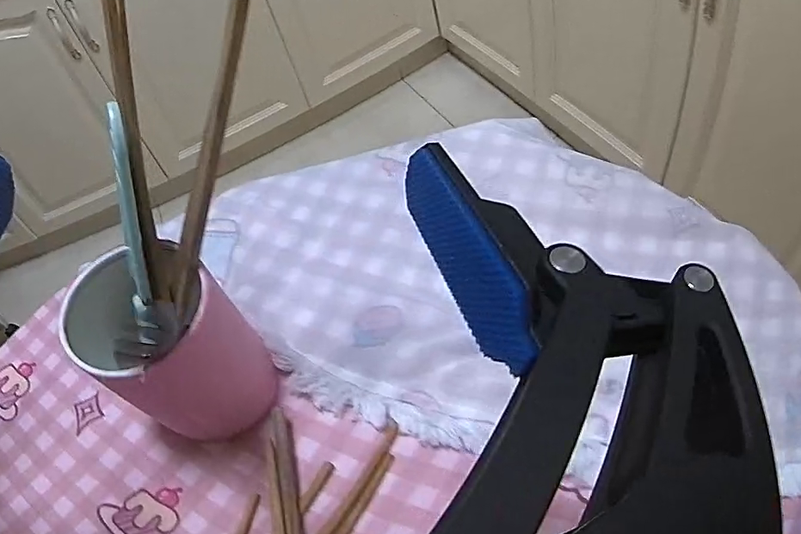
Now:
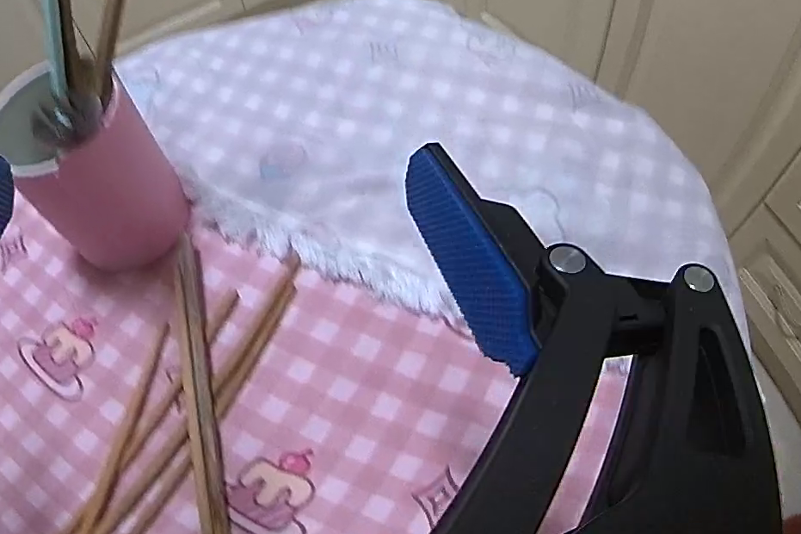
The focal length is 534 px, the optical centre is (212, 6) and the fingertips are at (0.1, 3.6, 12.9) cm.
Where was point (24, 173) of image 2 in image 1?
[108, 375]
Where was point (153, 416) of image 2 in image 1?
out of view
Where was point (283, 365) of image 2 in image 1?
[379, 532]
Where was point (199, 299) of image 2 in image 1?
[291, 469]
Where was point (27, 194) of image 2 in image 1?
[109, 387]
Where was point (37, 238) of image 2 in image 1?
[116, 404]
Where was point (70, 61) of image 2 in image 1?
[151, 253]
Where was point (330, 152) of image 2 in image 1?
[428, 313]
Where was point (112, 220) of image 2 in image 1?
[198, 396]
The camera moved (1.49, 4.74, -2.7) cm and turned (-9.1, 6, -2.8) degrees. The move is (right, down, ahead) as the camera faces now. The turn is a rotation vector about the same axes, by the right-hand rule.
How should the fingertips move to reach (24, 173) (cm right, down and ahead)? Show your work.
Same point in image 1: (108, 375)
Lens distortion: too large to triangulate
Estimated depth ~ 23.0 cm
Right of the camera ~ -8.8 cm
Down from the camera ~ 7.8 cm
Offset = (right, down, depth) - fingertips = (-8.8, 7.8, 23.0) - (0.1, 3.6, 12.9) = (-8.9, 4.2, 10.1) cm
Would the fingertips close on that exact spot? no
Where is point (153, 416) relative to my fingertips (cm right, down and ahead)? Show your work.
Same point in image 1: out of view, so can't triangulate
Estimated depth ~ 21.0 cm
Right of the camera ~ -3.0 cm
Down from the camera ~ 20.8 cm
Offset = (right, down, depth) - fingertips = (-3.0, 20.8, 21.0) - (0.1, 3.6, 12.9) = (-3.1, 17.2, 8.1) cm
Would the fingertips close on that exact spot? no
